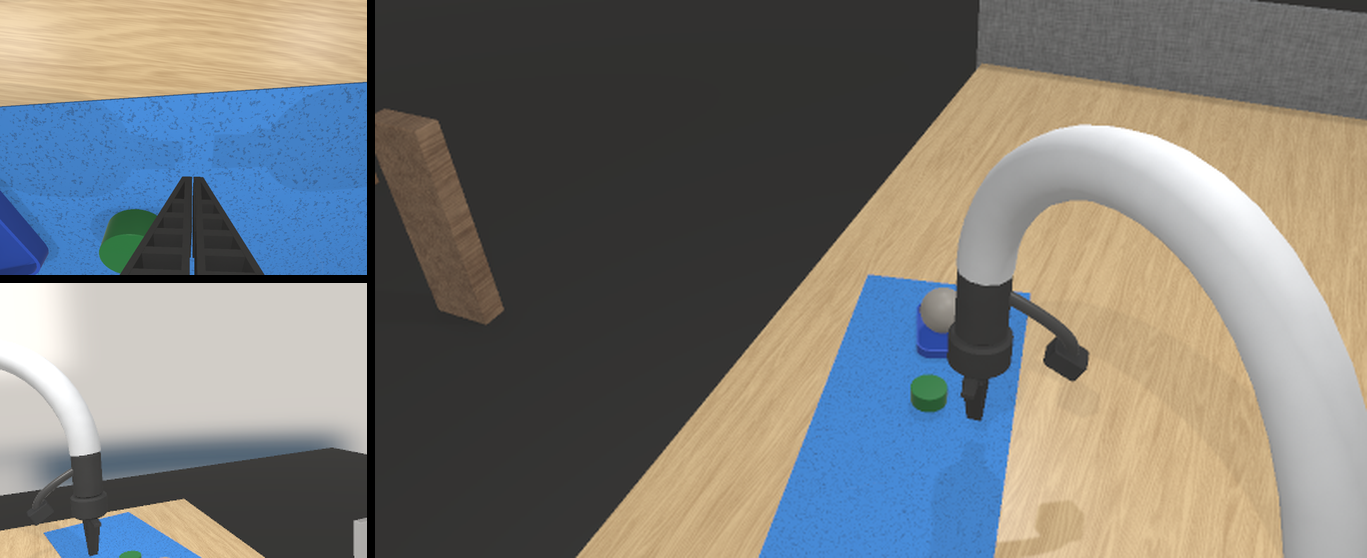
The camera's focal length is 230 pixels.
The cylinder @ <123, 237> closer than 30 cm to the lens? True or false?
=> true
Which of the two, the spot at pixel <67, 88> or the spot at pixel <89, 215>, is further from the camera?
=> the spot at pixel <89, 215>
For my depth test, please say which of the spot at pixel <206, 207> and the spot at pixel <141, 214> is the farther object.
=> the spot at pixel <141, 214>
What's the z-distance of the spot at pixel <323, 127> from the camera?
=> approx. 12.9 cm
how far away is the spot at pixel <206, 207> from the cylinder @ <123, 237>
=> approx. 7.0 cm
